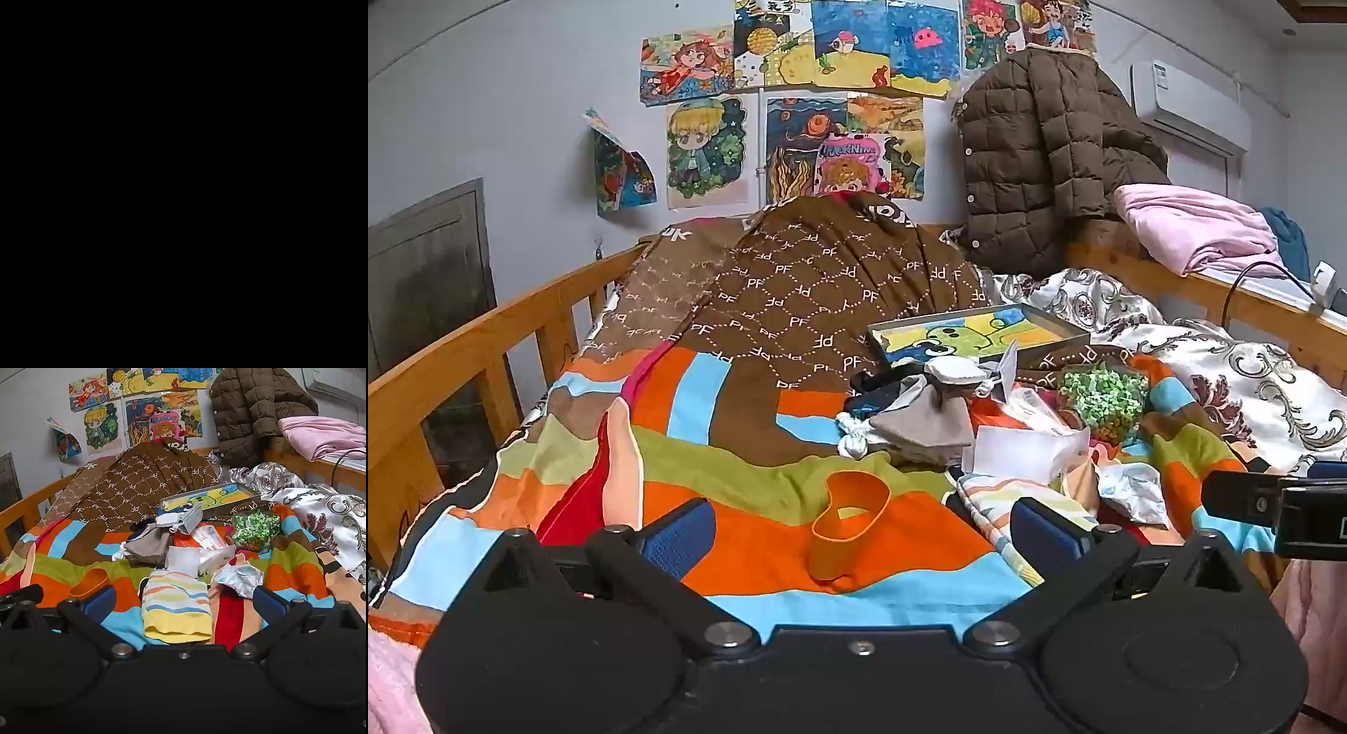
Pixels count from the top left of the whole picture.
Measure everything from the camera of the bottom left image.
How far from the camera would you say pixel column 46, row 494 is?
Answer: ~78.0 cm
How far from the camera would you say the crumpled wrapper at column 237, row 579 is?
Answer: ~39.7 cm
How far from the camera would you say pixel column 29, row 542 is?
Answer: ~49.9 cm
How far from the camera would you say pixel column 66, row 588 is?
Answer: ~40.6 cm
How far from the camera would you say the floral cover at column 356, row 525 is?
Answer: ~37.0 cm
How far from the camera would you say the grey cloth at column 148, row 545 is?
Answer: ~51.3 cm
